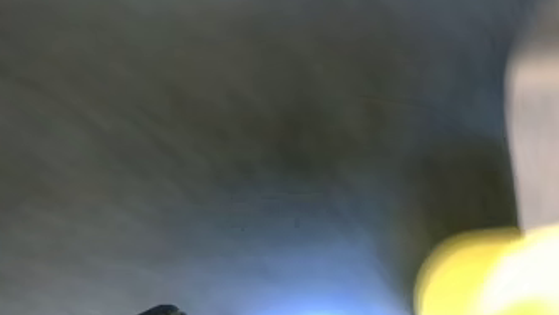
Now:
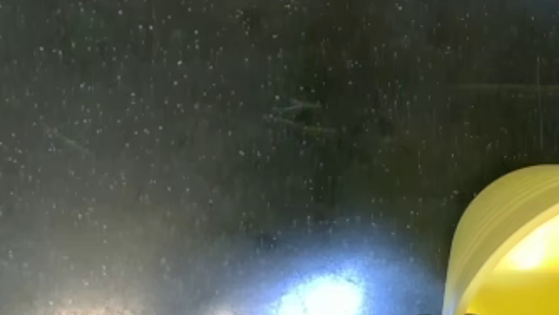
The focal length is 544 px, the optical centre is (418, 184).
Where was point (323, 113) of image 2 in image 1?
[291, 181]
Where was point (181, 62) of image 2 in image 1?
[191, 159]
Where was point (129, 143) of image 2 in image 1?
[159, 217]
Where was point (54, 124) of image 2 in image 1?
[108, 211]
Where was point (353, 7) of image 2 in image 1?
[305, 107]
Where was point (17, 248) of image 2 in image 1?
[87, 300]
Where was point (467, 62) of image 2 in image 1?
[389, 134]
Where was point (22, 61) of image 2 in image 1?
[84, 170]
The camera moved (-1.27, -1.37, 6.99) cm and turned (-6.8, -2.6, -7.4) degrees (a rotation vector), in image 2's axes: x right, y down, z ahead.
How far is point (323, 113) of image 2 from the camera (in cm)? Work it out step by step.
Same point in image 1: (291, 181)
Lens distortion: small
With the camera's turn undone = (291, 181) rotated by (6.8, 2.6, 7.4) degrees = (321, 102)
Shift in y = 102 - 113 = -11 px
Pixels from centre = 102 - 184 = -82 px
Depth = (focal length · move down - pixels from centre · move ahead) / shift = (544 · (-1.37) - (-82) · 6.99) / (-11) = (-745.28 - (-573.18)) / (-11) = -172.1 / (-11) = 15.6 cm
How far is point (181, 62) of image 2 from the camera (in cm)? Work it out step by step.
Same point in image 1: (191, 159)
Lens distortion: small
With the camera's turn undone = (191, 159) rotated by (6.8, 2.6, 7.4) degrees = (225, 67)
Shift in x = 225 - 181 = 44 px
Pixels from centre = 225 - 418 = -193 px
Depth = (focal length · move right - pixels from centre · move ahead) / shift = (544 · (-1.27) - (-193) · 6.99) / 44 = (-690.88 - (-1349.07)) / 44 = 658.19 / 44 = 15.0 cm
